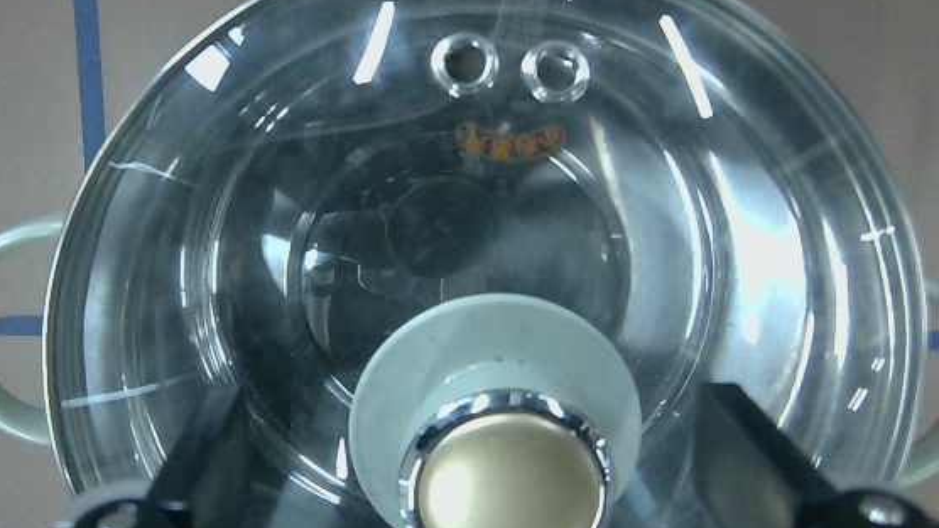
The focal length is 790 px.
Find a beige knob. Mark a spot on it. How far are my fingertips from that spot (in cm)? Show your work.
Where the fingertips would meet: pixel (469, 413), depth ≈ 15.9 cm
Beige knob: pixel (512, 493), depth ≈ 15.5 cm
Forward = object depth - fingertip depth = 15.5 - 15.9 = -0.4 cm
Right of the fingertips ≈ 0.8 cm
Down from the fingertips ≈ 1.5 cm
Total distance = sqrt(forward^2 + right^2 + down^2) = sqrt((-0.4)^2 + 0.8^2 + 1.5^2) = 1.7 cm
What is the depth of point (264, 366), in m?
0.29
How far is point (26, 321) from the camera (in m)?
0.35
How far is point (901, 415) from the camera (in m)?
0.22
